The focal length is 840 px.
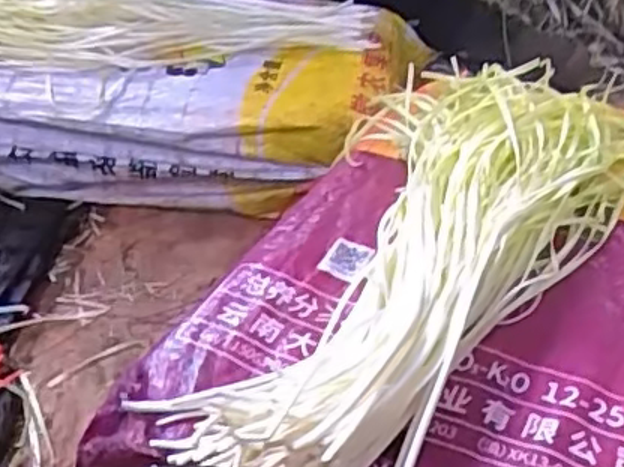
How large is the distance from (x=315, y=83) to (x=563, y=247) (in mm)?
441

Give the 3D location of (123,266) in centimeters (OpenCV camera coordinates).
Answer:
(-23.3, 4.1, 104.1)

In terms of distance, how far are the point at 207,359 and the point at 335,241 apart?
0.621ft

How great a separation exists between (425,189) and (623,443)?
27.7cm

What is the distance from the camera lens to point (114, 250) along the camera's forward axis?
106.1 centimetres

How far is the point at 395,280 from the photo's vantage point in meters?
0.70

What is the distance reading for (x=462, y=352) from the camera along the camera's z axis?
67.5cm

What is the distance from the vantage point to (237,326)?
2.358ft

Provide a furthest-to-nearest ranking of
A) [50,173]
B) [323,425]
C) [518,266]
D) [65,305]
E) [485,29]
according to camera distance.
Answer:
[485,29] > [50,173] > [65,305] > [518,266] > [323,425]

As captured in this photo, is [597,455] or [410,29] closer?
[597,455]

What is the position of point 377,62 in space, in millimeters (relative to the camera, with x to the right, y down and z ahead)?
(91, -238, 1175)

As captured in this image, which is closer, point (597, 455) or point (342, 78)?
point (597, 455)

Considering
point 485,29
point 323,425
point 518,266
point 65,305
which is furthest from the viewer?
point 485,29

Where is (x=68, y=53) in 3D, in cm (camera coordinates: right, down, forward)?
(-31.3, -23.1, 109.3)

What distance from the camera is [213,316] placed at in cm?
72.8

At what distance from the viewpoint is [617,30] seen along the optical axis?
5.213ft

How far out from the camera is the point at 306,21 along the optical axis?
1191 millimetres

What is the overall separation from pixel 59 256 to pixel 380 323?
55.7 cm

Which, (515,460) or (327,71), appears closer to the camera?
(515,460)

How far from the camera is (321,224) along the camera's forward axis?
833mm

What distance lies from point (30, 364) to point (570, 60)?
1191 millimetres

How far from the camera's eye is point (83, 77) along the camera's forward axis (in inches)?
42.40

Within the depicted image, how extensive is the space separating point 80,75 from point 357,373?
25.53 inches
